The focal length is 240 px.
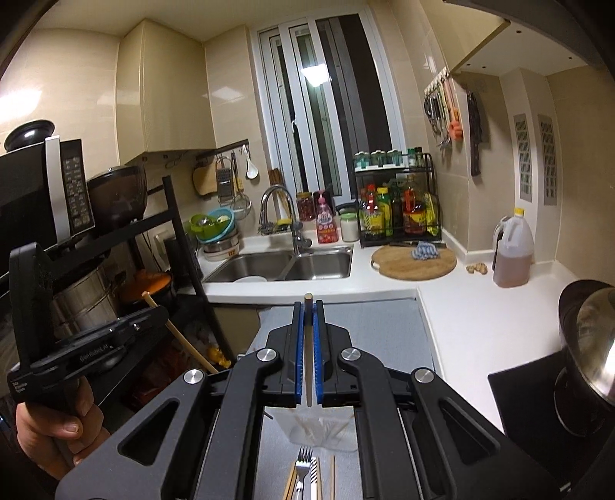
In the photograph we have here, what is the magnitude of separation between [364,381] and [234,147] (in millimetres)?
1421

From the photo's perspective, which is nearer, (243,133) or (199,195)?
(243,133)

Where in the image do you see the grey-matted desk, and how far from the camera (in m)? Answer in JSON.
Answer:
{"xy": [388, 327], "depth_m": 0.616}

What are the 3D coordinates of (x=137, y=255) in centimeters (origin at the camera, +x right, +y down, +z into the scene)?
(-79.5, 1.6, 90.2)

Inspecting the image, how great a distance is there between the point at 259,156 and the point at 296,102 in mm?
399

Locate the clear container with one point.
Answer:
[321,431]

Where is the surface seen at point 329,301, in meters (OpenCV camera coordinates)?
(0.076, 0.169, 0.785)

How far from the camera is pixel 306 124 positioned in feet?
4.026

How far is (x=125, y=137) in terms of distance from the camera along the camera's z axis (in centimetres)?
73.7

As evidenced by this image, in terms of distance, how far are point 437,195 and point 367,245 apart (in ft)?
1.422

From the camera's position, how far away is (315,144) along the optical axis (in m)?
1.258

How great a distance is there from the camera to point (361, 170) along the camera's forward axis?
102.6 centimetres

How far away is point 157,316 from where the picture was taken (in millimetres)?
174

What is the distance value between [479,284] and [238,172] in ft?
4.306

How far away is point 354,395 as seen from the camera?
0.213ft

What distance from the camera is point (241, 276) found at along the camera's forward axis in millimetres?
1314

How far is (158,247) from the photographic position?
1038 millimetres

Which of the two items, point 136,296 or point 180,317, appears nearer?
point 136,296

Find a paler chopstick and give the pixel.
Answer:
[308, 362]
